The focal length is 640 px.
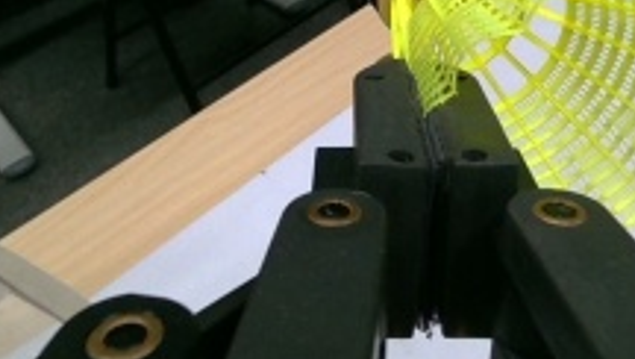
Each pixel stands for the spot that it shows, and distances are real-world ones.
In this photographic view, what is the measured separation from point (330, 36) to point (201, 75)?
102.5 centimetres

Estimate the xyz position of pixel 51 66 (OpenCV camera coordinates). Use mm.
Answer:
(-657, -284, 1615)

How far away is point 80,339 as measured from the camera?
2.49 inches

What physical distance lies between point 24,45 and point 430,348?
5.446 feet

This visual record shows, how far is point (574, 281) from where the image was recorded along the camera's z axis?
0.063 meters

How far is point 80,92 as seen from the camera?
5.043 feet

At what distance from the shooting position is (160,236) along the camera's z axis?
40.6 cm

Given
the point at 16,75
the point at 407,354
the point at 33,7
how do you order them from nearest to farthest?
the point at 407,354, the point at 16,75, the point at 33,7

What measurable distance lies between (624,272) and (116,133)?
1.443 meters

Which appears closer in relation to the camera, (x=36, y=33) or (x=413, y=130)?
(x=413, y=130)

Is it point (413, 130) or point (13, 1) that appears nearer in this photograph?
point (413, 130)

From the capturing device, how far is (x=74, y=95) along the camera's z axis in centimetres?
152.9

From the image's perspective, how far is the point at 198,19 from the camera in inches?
65.04

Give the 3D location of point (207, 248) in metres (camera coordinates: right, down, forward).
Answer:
(-0.060, 0.038, 0.368)

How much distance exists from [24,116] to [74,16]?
39.4cm

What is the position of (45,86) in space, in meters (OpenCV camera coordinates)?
(-0.648, -0.225, 1.565)

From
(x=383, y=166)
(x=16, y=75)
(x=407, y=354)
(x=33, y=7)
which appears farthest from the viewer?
(x=33, y=7)

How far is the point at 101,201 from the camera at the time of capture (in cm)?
43.4

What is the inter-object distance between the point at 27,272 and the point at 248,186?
20.5 centimetres

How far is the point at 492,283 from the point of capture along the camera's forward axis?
86 mm

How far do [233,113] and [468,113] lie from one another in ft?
1.281

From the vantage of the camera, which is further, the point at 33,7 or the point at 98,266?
the point at 33,7

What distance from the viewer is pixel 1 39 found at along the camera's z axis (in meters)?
1.716
